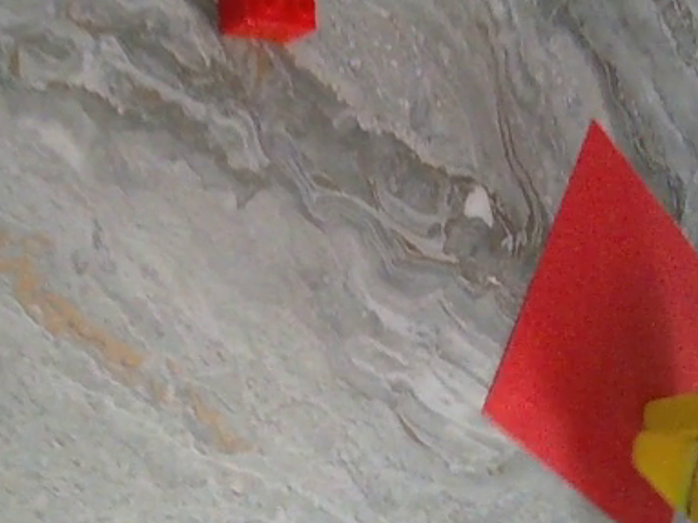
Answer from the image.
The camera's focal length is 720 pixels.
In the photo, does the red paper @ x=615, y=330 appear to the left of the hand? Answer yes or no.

No.

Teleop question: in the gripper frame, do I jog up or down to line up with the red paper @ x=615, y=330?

Down.

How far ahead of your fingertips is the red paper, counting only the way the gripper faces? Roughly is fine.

About 28 centimetres.

